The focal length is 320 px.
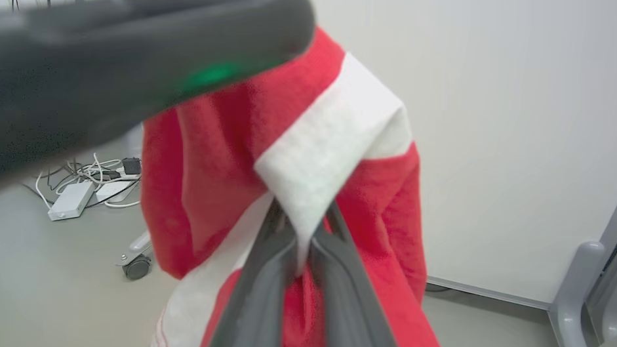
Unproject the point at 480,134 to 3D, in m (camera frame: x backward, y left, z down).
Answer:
(-0.542, -0.291, -0.067)

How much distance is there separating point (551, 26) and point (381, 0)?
0.25 m

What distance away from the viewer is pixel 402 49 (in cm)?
53.0

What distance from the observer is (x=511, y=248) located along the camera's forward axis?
0.61 meters

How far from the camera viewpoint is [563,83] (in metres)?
0.47

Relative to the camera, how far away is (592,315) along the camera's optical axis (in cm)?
59.5

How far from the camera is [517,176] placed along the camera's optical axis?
21.65 inches

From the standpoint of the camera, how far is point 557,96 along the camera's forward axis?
18.88 inches

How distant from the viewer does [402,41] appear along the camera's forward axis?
0.53 meters

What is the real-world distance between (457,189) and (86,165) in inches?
54.74

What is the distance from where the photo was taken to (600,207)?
1.711ft

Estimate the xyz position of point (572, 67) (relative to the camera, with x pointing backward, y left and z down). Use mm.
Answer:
(-457, -385, -155)

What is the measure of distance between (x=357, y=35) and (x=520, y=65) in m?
0.26

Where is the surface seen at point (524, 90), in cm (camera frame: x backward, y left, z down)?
(-49.2, -33.4, -12.9)

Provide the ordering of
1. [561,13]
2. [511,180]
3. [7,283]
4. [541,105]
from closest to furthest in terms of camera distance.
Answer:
[561,13] → [541,105] → [511,180] → [7,283]

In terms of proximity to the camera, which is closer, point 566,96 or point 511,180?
point 566,96

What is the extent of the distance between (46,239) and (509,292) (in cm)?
126.7

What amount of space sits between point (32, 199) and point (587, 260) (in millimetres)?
1665

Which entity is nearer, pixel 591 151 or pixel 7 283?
pixel 591 151

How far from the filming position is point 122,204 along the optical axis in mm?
1122

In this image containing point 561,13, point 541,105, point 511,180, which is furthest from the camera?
point 511,180

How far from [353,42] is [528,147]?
341mm
